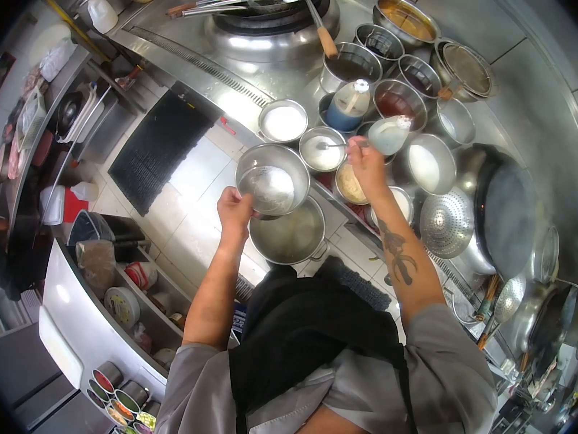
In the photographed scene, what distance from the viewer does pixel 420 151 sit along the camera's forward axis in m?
0.56

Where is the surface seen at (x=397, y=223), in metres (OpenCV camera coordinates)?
(0.212, 0.012, 0.398)

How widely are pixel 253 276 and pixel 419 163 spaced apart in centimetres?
116.7

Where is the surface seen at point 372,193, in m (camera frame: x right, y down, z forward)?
(0.165, -0.046, 0.419)

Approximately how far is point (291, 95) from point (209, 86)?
0.905 ft

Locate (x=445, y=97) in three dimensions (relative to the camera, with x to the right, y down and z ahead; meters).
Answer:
(0.408, -0.319, 0.414)

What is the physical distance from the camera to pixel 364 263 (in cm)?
136.6

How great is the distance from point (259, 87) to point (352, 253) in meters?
1.11

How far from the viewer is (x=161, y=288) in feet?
3.60

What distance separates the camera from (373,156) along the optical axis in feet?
1.33

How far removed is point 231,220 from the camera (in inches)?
16.93

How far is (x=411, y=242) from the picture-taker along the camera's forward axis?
0.37 meters

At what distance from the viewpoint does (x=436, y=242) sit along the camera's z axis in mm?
647

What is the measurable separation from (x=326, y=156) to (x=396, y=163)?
0.754 ft

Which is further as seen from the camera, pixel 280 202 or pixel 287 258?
pixel 287 258

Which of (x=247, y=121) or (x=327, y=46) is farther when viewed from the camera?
(x=247, y=121)

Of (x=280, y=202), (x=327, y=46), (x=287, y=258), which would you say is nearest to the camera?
(x=327, y=46)

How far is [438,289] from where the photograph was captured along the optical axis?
1.119 ft

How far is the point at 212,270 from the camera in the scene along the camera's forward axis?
0.41 metres

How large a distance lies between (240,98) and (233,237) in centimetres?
45.6

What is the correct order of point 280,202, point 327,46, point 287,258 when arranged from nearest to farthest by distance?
point 327,46 < point 280,202 < point 287,258

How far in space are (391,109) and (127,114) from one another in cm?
172.6
